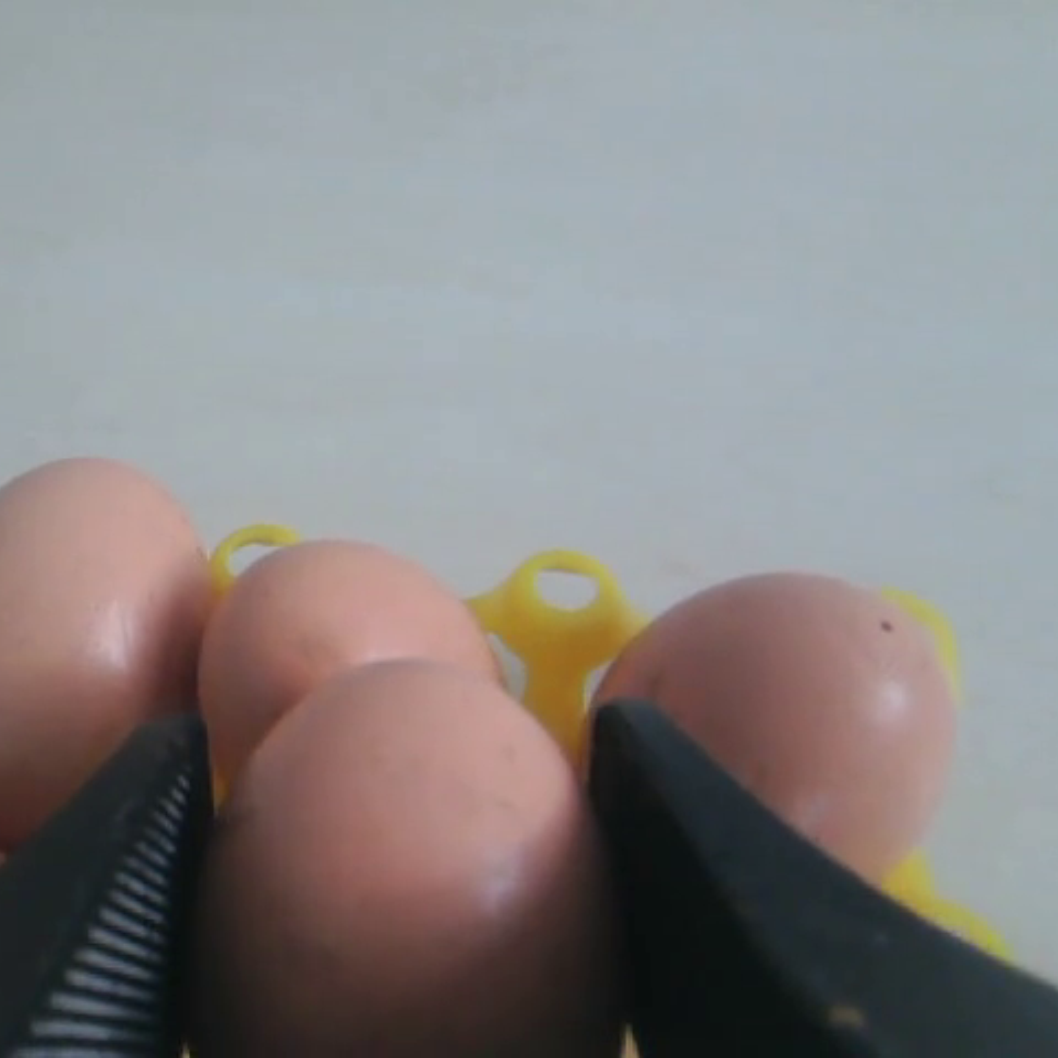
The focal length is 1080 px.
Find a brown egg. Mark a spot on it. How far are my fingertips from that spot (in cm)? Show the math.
Where the fingertips would meet: at (398, 791), depth ≈ 12.0 cm
Brown egg: at (404, 898), depth ≈ 8.8 cm
Ahead = object depth − fingertip depth = 8.8 − 12.0 = -3.2 cm
Right of the fingertips ≈ 0.0 cm
Down from the fingertips ≈ 0.0 cm
Straight-line distance = √(ahead² + right² + down²) = √((-3.2)² + 0.0² + 0.0²) = 3.2 cm
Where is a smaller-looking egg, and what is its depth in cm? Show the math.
Location: (322, 607)
Opposite edges: (198, 687), (448, 589)
Apparent size = √((448 − 198)² + (687 − 589)²) = 269 px
Physical size ≈ 3.6 cm
Distance = focal length × physical size ÷ apparent size = 1080 × 3.6 ÷ 269 = 14.5 cm
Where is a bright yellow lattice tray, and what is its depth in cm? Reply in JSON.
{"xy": [560, 644], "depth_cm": 16.2}
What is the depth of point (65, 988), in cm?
7.2
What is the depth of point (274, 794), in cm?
9.6
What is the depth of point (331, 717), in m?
0.098
